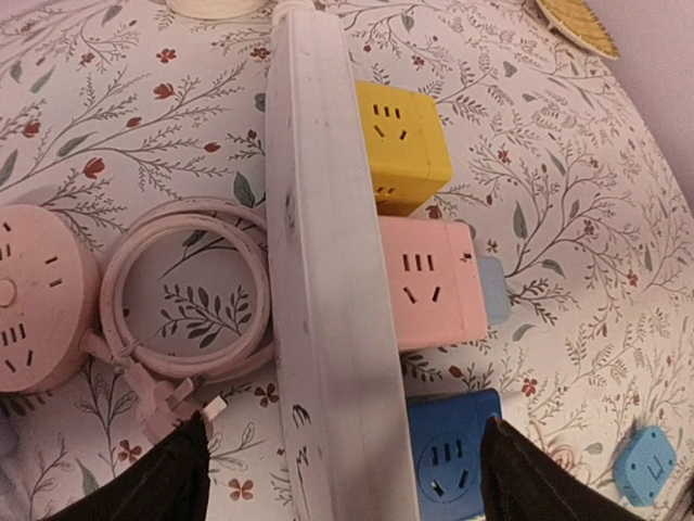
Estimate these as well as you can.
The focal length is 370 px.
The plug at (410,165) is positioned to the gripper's right.
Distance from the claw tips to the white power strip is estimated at one inch.
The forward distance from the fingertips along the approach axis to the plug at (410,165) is five inches.
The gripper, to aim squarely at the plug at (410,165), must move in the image up.
